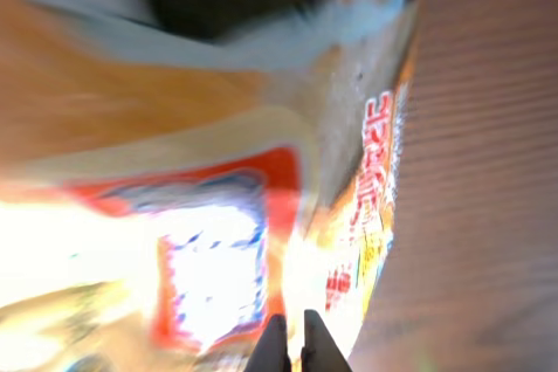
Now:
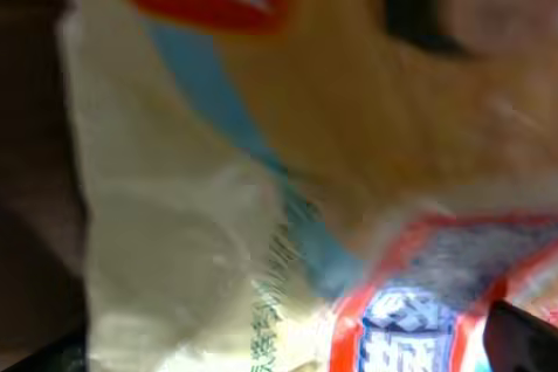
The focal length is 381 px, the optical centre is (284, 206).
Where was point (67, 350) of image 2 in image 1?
on the gripper
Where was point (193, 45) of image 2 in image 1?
out of view
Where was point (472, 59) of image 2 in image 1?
out of view
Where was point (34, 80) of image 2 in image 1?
out of view
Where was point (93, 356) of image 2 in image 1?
moved
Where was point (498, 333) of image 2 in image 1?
on the gripper
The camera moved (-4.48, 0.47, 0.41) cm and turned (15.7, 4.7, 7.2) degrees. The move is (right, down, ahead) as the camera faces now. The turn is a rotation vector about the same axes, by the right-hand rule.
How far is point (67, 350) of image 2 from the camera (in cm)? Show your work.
Same point in image 1: it moves with the camera, so can't triangulate
Depth ≈ 7.5 cm
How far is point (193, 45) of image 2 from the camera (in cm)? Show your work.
Same point in image 1: out of view, so can't triangulate
Depth ≈ 7.3 cm
